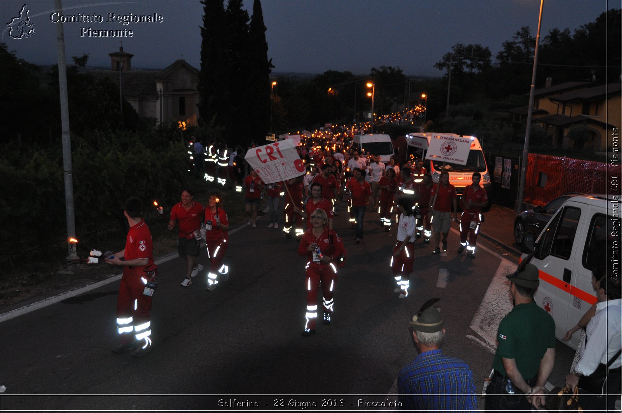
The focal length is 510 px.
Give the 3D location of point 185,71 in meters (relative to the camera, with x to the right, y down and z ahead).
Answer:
(-13.52, -14.50, 54.47)

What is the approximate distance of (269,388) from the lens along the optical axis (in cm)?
547

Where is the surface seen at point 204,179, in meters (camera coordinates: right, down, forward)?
(-5.20, -1.31, 24.80)

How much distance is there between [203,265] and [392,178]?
19.7ft

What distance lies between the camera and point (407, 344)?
677 cm

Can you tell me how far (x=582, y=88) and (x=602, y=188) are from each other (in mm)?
43176

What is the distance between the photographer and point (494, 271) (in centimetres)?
1090

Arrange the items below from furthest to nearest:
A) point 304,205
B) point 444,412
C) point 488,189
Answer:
point 488,189 → point 304,205 → point 444,412

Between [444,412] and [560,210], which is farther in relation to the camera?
[560,210]

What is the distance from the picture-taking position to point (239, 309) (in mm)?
7973

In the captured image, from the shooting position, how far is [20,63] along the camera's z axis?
20562 mm

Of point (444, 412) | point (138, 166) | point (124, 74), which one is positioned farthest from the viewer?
point (124, 74)

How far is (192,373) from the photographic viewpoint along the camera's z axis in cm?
579

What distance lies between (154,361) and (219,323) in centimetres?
137

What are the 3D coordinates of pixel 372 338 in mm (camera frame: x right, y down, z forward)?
(838, 1813, 6930)

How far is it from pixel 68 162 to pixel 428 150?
9355mm

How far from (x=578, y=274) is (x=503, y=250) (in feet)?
26.1

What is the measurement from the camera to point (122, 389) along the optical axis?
541 cm

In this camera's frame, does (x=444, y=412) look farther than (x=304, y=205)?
No

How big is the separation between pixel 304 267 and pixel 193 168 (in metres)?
14.9

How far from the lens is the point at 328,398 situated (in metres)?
5.34

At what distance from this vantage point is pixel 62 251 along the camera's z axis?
10.5 m

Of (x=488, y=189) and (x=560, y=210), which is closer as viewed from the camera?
(x=560, y=210)
